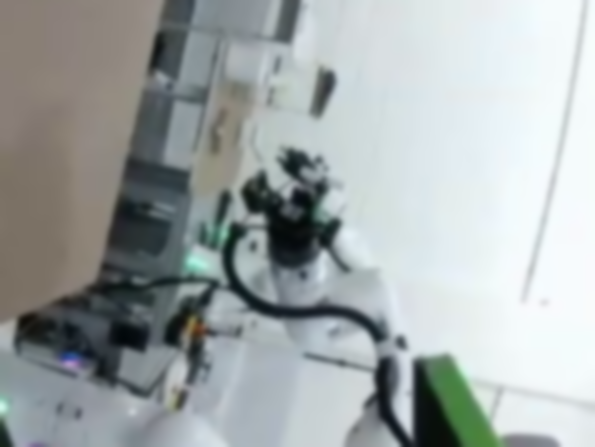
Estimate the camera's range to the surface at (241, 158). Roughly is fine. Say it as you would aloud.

Ten feet

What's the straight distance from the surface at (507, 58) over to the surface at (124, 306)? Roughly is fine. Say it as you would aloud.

Nine feet

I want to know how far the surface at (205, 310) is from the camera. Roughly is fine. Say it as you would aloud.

Eleven feet

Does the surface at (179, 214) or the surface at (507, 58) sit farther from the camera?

The surface at (507, 58)

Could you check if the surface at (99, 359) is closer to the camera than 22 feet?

Yes

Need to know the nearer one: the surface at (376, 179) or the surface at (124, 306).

The surface at (124, 306)

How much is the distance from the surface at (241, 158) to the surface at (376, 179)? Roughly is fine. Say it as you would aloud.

Five feet

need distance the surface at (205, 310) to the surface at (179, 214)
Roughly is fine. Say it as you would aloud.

Two feet

